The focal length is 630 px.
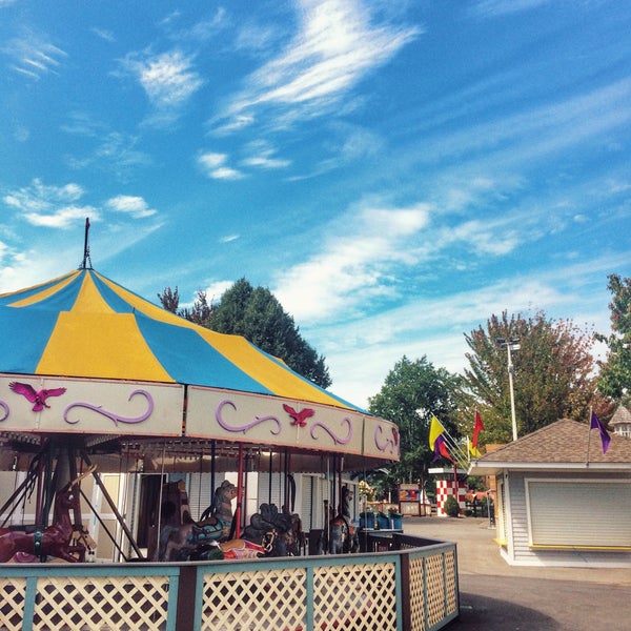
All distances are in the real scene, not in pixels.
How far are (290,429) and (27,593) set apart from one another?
3417 mm

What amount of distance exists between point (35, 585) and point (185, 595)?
1343 mm

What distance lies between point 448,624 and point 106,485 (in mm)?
11923

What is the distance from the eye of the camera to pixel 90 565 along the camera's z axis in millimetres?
5770

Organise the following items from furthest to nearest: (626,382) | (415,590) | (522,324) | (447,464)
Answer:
1. (447,464)
2. (522,324)
3. (626,382)
4. (415,590)

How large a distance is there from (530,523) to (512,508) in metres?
0.64

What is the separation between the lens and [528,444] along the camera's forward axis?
2002 cm

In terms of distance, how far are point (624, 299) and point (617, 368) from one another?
9.66 meters

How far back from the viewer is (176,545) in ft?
26.2

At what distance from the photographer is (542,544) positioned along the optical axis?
1848cm

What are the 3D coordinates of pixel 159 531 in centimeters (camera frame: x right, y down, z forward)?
(-207, 286, 834)

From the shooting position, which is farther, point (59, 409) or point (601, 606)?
point (601, 606)

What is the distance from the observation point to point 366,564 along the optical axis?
7258 mm

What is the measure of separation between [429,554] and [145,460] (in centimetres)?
873

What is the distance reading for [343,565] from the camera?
6965 mm

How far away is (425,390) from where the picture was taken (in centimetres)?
6256

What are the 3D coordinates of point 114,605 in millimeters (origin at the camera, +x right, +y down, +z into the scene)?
(-1863, 2680, 5816)

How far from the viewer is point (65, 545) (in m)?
7.58

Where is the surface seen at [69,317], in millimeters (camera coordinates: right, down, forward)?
(-3252, 21, 8328)

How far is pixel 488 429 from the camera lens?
122 ft

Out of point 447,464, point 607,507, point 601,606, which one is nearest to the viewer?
point 601,606

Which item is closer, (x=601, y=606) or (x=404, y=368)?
(x=601, y=606)
